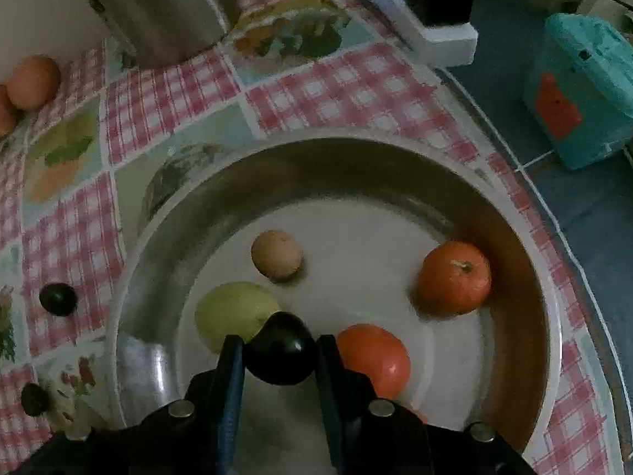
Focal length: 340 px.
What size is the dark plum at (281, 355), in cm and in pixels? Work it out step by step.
True size ≈ 2.6 cm
Opposite edges: (259, 379), (307, 328)
Size in the image = √((307 - 259)² + (379 - 328)²) = 70 px
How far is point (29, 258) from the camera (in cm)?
24.9
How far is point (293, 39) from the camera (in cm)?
24.0
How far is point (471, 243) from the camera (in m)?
0.158
